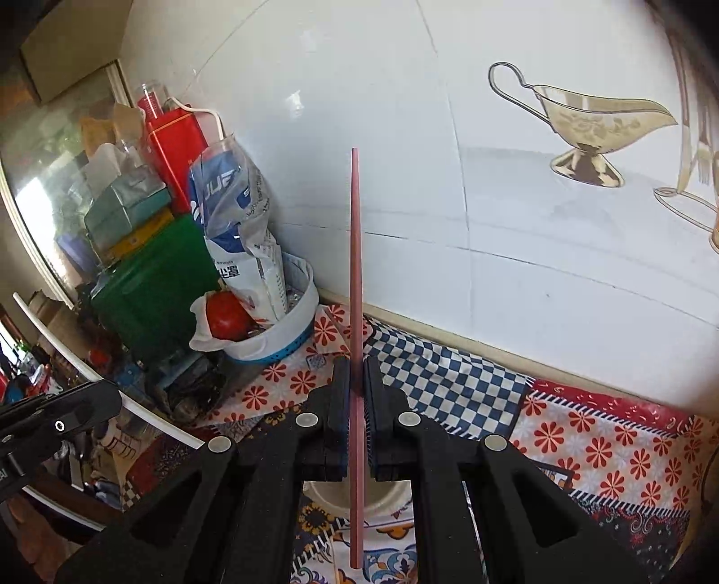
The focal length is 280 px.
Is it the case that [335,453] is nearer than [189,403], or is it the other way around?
[335,453]

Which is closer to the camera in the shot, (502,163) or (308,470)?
(308,470)

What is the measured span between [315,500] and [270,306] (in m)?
0.235

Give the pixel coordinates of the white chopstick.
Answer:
(68, 355)

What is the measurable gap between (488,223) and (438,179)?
0.184ft

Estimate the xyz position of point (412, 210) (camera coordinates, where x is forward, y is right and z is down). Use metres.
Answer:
(0.250, 0.058, -0.082)

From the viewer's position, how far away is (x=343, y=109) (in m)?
0.213

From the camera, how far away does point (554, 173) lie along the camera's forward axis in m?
0.139

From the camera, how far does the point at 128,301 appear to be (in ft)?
1.179

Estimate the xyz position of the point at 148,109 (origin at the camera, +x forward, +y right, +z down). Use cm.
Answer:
(32.2, -37.8, -34.9)

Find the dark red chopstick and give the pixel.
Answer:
(355, 269)

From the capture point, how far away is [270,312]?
0.347 metres

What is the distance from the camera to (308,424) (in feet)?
0.246

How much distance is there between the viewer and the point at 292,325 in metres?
0.375

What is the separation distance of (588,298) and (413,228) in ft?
0.596

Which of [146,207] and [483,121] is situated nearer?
[483,121]

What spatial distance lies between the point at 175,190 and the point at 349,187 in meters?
0.341

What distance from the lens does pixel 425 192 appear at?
0.227m

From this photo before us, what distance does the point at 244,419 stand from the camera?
1.222 ft
